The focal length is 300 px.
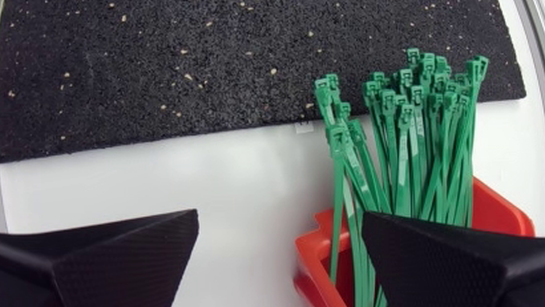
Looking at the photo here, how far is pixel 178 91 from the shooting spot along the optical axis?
0.697 ft

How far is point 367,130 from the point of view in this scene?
246 millimetres

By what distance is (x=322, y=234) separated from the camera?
0.173 metres

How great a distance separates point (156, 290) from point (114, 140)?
0.511 feet

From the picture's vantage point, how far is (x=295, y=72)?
230 mm

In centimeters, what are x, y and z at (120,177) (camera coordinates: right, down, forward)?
(-11.6, 1.9, 20.9)

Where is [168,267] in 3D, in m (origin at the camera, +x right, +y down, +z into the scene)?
(-0.033, 0.037, 0.088)

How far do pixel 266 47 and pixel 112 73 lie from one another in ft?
0.403

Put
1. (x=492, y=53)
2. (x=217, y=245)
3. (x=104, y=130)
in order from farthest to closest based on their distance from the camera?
1. (x=492, y=53)
2. (x=217, y=245)
3. (x=104, y=130)

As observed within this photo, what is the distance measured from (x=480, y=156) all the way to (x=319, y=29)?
8.79 inches

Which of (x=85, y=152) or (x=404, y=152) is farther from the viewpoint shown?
(x=85, y=152)

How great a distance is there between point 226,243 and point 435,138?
0.545 ft

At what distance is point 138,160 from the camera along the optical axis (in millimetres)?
212

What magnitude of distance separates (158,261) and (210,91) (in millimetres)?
157

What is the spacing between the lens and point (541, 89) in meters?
0.314

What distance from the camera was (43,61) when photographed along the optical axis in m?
0.190

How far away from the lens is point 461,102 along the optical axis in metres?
0.156

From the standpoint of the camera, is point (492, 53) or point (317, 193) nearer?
point (317, 193)

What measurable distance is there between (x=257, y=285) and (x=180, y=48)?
19.6 cm

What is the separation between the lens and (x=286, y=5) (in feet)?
0.756

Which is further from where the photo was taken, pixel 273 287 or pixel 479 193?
pixel 273 287

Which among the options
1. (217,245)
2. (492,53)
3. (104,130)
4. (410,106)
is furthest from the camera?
(492,53)

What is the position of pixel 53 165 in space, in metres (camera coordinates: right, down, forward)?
(-0.177, 0.012, 0.198)
